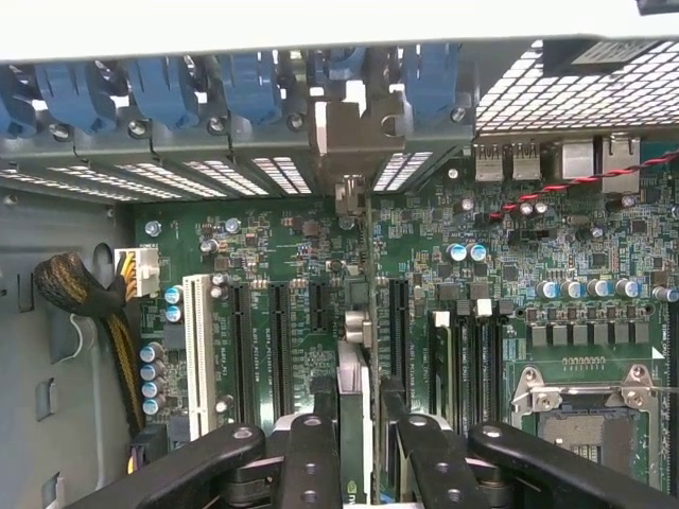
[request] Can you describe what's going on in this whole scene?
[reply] The view looks into an open metal computer case with a green motherboard full of slots, capacitors and connectors. Black gripper fingers reach in from the bottom and hold a card standing upright among the expansion slots. Blue plastic clips line the top of the case, and a bundle of black and yellow wires runs down the left side.
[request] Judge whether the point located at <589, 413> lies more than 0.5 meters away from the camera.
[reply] no
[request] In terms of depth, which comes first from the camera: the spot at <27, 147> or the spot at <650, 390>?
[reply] the spot at <27, 147>
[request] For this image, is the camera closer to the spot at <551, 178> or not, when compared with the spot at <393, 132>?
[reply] no
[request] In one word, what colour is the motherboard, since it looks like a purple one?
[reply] Green
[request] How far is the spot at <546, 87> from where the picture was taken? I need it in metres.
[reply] 0.127 meters
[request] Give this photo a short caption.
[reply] A robot gripper holds a card over a green motherboard inside an open computer case.
